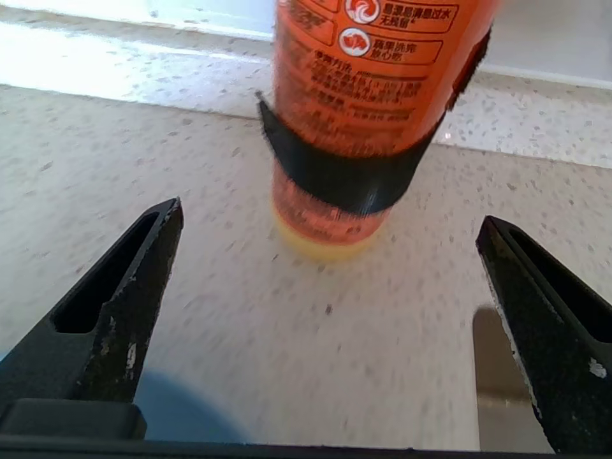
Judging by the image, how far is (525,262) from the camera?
0.10 meters

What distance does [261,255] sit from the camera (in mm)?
209

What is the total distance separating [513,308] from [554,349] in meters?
0.02

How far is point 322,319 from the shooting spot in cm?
19.7

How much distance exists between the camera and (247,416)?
17.3 cm

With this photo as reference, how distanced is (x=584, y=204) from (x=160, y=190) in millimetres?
240

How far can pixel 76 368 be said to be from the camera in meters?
0.07

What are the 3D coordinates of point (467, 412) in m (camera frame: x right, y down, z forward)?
(0.072, 0.081, 0.184)

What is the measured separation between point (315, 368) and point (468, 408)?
0.232 feet

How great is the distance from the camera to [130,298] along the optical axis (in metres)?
0.09

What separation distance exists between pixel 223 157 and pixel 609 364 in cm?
20.2

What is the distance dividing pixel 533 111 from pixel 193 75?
192 millimetres

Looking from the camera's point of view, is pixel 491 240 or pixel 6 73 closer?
pixel 491 240

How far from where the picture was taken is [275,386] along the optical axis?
0.18 meters

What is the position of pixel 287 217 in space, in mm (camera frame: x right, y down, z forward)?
(-9, -6, 193)

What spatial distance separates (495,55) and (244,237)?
164 mm

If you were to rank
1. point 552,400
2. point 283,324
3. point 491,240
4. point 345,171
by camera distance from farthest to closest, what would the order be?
point 283,324 > point 345,171 > point 491,240 > point 552,400

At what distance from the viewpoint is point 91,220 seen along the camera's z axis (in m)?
0.21

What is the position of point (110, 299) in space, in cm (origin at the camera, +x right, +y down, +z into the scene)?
(-4.1, 1.5, 8.5)

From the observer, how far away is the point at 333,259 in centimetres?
20.9

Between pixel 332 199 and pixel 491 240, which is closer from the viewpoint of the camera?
pixel 491 240

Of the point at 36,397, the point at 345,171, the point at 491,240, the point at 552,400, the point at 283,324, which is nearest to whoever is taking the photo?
the point at 36,397

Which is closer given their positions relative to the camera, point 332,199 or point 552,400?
point 552,400
